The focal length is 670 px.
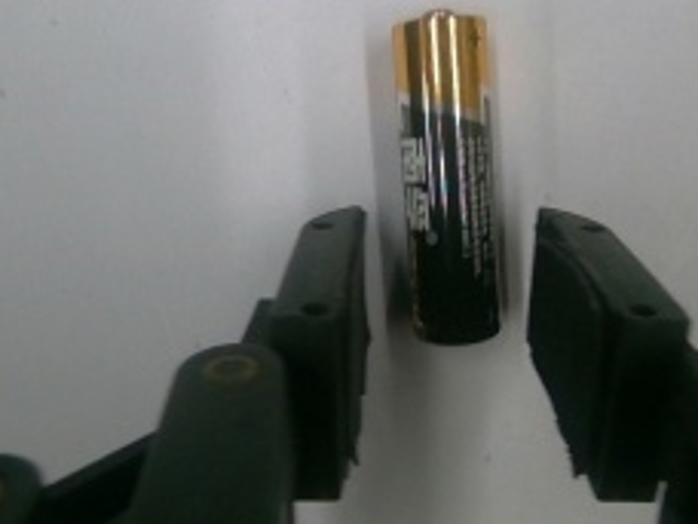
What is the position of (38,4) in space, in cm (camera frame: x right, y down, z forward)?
(-4.8, -4.0, 10.6)

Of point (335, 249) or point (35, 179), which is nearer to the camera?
point (335, 249)

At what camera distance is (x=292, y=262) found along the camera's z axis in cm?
8.2

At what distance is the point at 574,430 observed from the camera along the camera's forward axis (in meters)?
0.077

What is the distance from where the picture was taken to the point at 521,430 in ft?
0.388

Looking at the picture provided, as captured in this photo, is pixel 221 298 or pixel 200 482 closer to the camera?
pixel 200 482

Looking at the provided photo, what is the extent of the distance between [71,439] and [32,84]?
0.201 feet

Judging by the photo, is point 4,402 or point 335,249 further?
point 4,402

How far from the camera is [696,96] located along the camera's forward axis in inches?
4.15

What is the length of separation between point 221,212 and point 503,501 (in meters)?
0.072

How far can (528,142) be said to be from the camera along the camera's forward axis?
4.24 inches

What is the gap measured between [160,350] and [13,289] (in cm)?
2.6

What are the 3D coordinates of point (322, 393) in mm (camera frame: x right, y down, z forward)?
(-3, 14, 71)

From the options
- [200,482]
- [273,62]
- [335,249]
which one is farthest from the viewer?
[273,62]

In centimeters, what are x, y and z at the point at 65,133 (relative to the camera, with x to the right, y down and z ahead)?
(-4.5, -2.1, 11.0)

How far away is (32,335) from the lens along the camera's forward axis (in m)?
0.118

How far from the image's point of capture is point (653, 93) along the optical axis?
105 millimetres

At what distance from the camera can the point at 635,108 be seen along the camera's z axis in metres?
0.106

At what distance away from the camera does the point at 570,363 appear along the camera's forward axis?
0.256 ft

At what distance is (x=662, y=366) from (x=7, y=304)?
4.06 inches

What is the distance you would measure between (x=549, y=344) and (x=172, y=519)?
5.3 centimetres

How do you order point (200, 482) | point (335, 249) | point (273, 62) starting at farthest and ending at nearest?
point (273, 62)
point (335, 249)
point (200, 482)

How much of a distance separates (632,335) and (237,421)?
0.129ft
